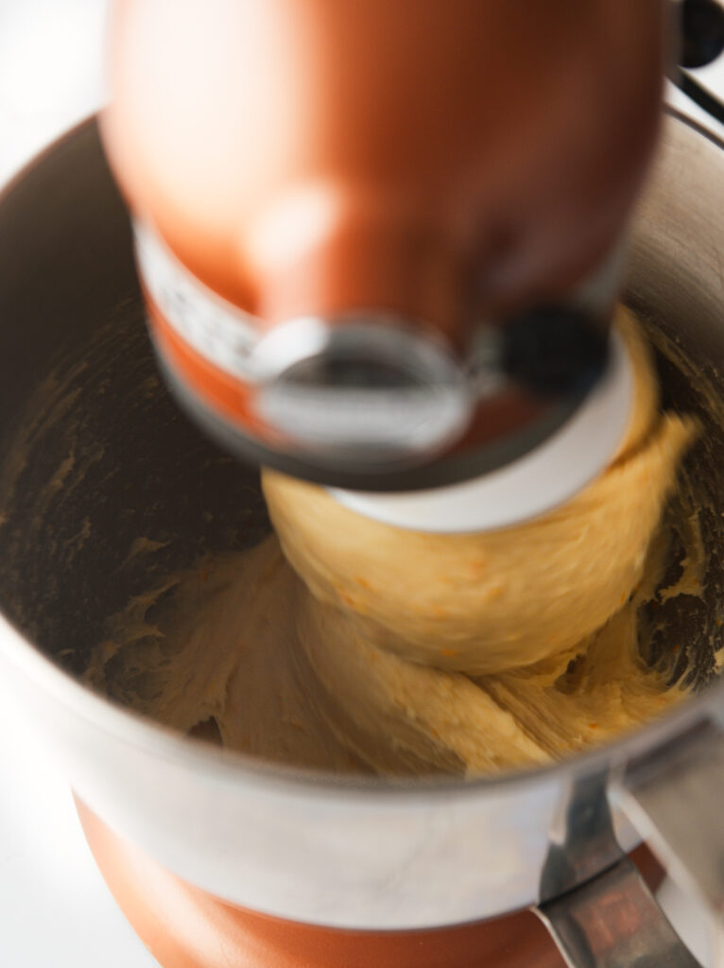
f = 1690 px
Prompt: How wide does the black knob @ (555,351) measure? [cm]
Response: roughly 2.4 centimeters

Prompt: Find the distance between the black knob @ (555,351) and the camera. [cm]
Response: Close to 38.8 centimeters.

